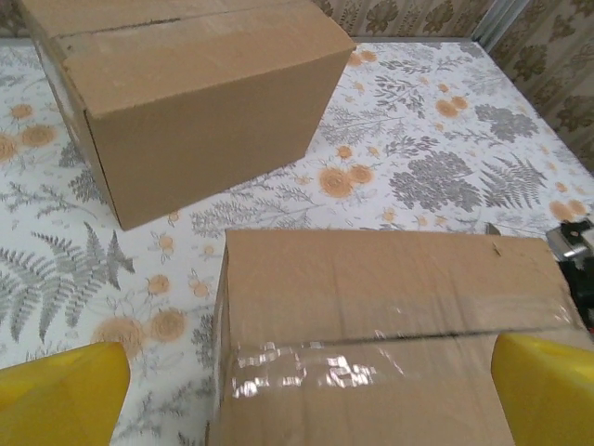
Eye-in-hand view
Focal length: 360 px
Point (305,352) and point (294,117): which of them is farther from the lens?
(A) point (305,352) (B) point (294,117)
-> (B) point (294,117)
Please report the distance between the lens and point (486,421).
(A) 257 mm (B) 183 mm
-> (B) 183 mm
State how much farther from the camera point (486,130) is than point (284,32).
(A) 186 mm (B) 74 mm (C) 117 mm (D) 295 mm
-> (D) 295 mm
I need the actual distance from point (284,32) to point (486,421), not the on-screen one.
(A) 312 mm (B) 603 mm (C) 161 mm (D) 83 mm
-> (A) 312 mm
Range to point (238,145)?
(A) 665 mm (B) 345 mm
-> (B) 345 mm
